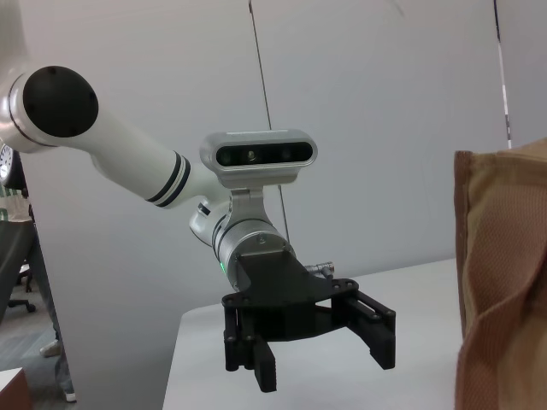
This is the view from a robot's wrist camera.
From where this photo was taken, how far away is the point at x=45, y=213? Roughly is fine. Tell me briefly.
I'd estimate 0.84 m.
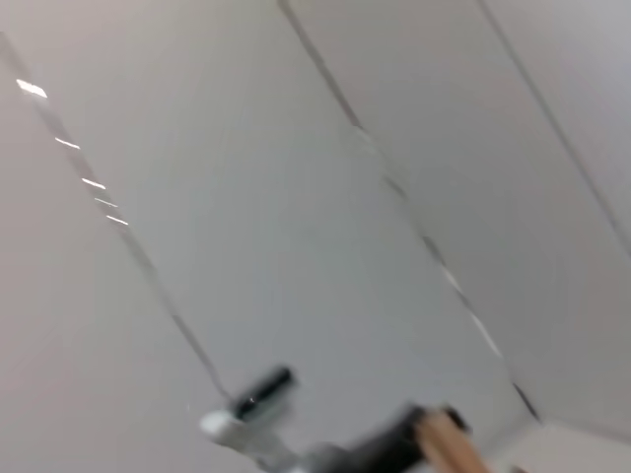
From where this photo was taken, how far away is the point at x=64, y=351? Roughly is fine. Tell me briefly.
I'd estimate 0.85 m.
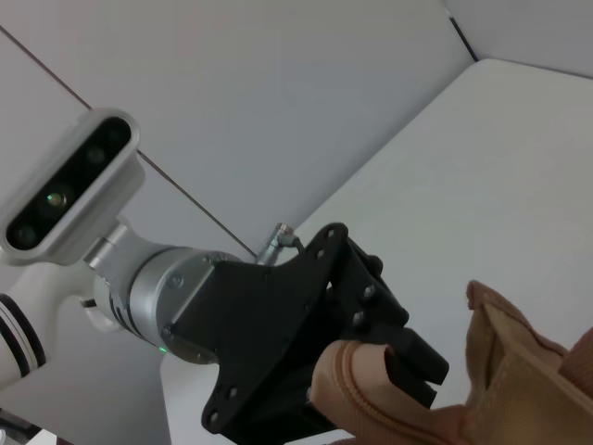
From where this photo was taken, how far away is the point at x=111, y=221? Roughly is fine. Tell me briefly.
I'd estimate 0.30 m.
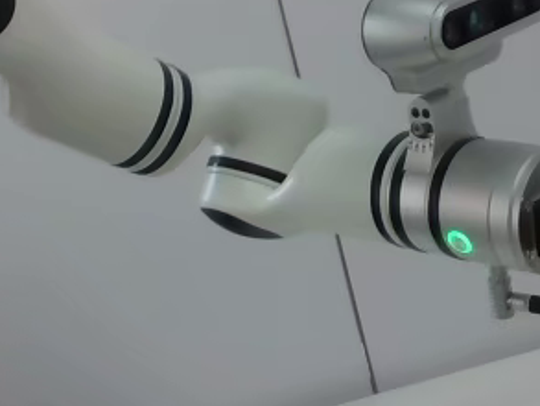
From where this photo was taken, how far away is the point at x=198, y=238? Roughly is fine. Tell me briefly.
I'd estimate 0.89 m.
